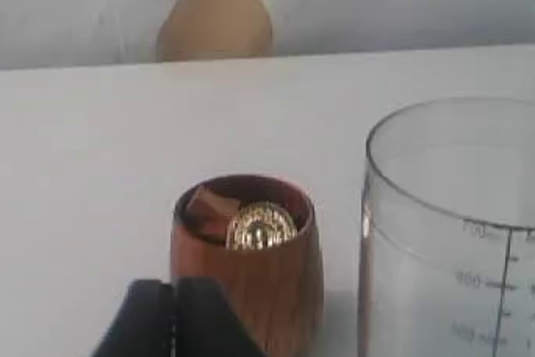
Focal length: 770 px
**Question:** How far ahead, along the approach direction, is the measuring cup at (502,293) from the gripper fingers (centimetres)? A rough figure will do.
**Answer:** Approximately 10 centimetres

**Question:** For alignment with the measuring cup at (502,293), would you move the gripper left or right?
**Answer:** Right

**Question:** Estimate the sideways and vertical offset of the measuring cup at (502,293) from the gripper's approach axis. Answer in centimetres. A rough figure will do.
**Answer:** Right by 10 centimetres and down by 6 centimetres

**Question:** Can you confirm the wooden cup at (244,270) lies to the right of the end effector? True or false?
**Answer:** True

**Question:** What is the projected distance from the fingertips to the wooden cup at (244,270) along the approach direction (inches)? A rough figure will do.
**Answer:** Approximately 8 inches

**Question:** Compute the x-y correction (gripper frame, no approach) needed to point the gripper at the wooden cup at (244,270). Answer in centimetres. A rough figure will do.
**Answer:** Right by 4 centimetres and down by 11 centimetres

